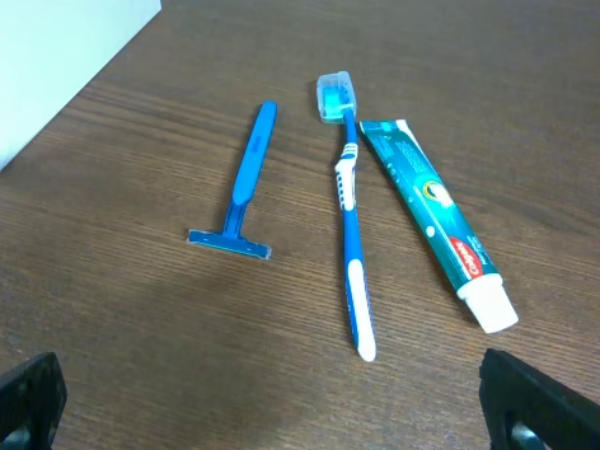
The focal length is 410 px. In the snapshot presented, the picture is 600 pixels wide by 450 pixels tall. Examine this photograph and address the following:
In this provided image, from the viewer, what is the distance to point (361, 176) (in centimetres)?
25.8

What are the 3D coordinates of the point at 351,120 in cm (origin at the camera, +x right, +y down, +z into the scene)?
(3.2, -6.7, 26.9)

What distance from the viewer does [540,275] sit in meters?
0.238

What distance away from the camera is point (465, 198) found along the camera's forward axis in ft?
0.855

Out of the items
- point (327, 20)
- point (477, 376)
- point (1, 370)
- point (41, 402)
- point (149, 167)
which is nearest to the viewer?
point (41, 402)

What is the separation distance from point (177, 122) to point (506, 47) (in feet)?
0.933

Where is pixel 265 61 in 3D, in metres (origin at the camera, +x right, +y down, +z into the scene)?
(-0.026, -0.122, 0.306)

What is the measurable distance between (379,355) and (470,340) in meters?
0.048

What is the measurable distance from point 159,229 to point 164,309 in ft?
0.150

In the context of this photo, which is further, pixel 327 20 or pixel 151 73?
pixel 327 20

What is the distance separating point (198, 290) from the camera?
20.1 cm

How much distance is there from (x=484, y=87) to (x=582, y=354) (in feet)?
0.663

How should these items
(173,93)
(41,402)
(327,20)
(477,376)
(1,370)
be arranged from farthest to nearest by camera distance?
(327,20) → (173,93) → (477,376) → (1,370) → (41,402)

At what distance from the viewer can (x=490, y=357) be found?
9.6cm

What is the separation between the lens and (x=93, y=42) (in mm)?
252

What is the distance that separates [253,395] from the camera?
0.586ft

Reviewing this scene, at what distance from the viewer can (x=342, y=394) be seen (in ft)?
0.609

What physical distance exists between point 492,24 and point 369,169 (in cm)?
22.3

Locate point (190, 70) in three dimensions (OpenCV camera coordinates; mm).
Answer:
(-79, -111, 288)

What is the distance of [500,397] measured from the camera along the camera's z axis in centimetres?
9.1

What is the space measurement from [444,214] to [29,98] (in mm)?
234

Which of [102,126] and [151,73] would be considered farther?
[151,73]

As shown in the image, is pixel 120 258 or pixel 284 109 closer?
pixel 120 258
